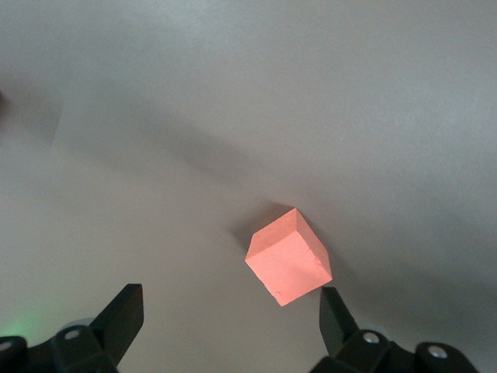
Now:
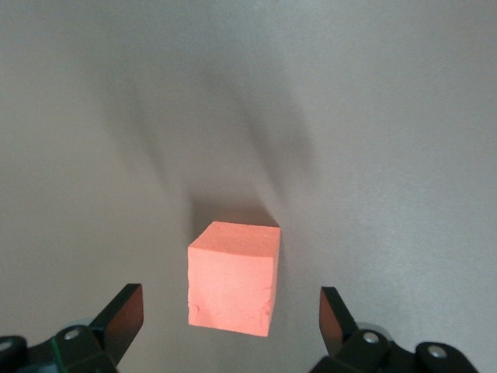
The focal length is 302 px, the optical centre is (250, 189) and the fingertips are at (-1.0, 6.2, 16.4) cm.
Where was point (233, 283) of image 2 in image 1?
[286, 262]
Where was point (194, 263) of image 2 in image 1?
[255, 267]
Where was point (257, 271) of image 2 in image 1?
[294, 244]
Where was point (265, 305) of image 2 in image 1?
[315, 261]
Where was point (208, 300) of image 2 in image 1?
[281, 283]
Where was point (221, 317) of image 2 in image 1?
[296, 287]
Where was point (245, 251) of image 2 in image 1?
[279, 238]
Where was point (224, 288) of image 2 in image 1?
[284, 268]
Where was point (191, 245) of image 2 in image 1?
[246, 258]
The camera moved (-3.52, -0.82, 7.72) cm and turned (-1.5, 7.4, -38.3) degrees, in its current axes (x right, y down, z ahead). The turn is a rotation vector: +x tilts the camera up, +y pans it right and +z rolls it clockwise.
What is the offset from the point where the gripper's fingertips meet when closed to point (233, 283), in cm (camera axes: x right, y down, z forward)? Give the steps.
Same point in image 1: (286, 262)
Lens distortion: small
Without the rotation = (286, 262) rotated by (1.5, -7.4, 38.3) degrees = (199, 248)
Parallax in y = 248 − 283 = -35 px
Pixels from centre = 248 − 189 = 59 px
Depth = (focal length × move down − pixels from centre × move ahead) / parallax = (302 × (-0.82) − 59 × 7.72) / (-35) = (-247.64 − 455.48) / (-35) = -703.12 / (-35) = 20.1 cm
Right of the camera = (x − centre x) × depth / focal length = (233 − 250) × 20.1 / 302 = -1.1 cm
Down from the camera = (y − centre y) × depth / focal length = (283 − 189) × 20.1 / 302 = 6.3 cm
Offset = (right, down, depth) − fingertips = (-1.1, 6.3, 20.1) − (-1.0, 6.2, 16.4) = (-0.1, 0.1, 3.7) cm
Would the fingertips close on that exact spot? no
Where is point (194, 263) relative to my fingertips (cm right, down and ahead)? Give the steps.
Same point in image 1: (255, 267)
Lens distortion: small
Without the rotation = (255, 267) rotated by (1.5, -7.4, 38.3) degrees = (171, 234)
Parallax in y = 234 − 263 = -29 px
Pixels from centre = 234 − 189 = 45 px
Depth = (focal length × move down − pixels from centre × move ahead) / parallax = (302 × (-0.82) − 45 × 7.72) / (-29) = (-247.64 − 347.4) / (-29) = -595.04 / (-29) = 20.5 cm
Right of the camera = (x − centre x) × depth / focal length = (194 − 250) × 20.5 / 302 = -3.8 cm
Down from the camera = (y − centre y) × depth / focal length = (263 − 189) × 20.5 / 302 = 5.0 cm
Offset = (right, down, depth) − fingertips = (-3.8, 5.0, 20.5) − (-1.0, 6.2, 16.4) = (-2.8, -1.2, 4.1) cm
Would the fingertips close on that exact spot? no
